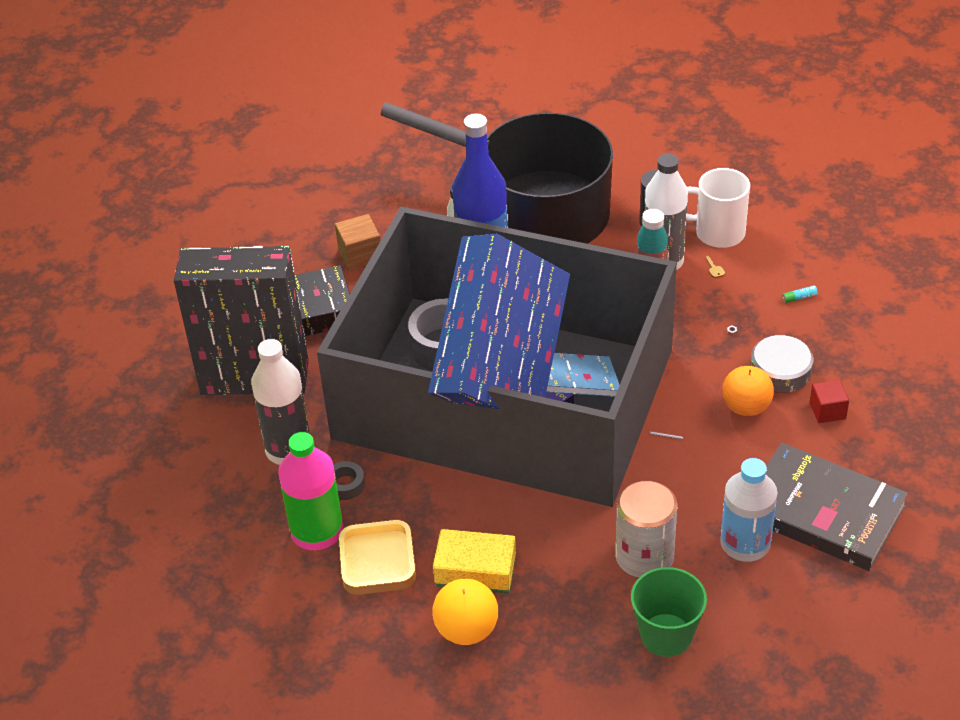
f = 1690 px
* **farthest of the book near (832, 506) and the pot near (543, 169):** the pot
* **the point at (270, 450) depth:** 2.27 metres
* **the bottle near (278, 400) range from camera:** 2.19 metres
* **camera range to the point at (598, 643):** 2.06 metres
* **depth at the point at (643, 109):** 2.79 metres
